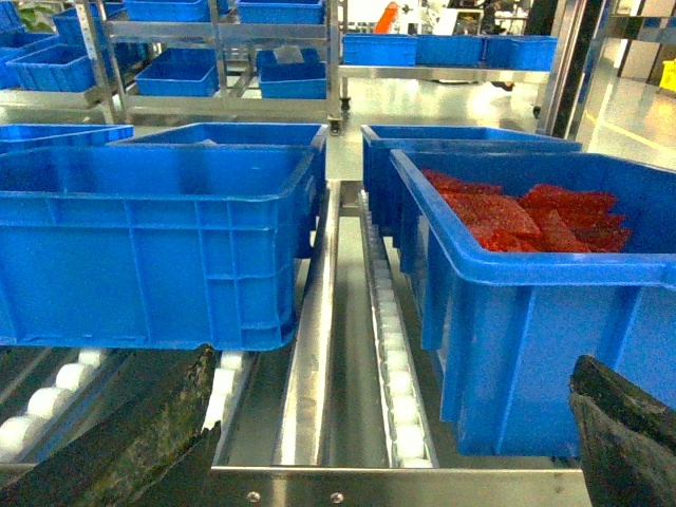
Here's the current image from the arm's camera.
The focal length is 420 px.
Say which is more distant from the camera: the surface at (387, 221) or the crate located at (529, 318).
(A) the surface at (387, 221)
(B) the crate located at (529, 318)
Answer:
A
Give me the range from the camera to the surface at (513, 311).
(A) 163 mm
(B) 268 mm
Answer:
B
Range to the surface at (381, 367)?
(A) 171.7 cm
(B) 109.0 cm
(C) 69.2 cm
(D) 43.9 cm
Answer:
D
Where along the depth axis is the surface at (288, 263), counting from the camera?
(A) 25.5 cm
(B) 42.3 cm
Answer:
B
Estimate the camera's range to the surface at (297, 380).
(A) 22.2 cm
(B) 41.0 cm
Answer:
B
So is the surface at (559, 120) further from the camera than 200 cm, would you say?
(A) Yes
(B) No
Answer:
B
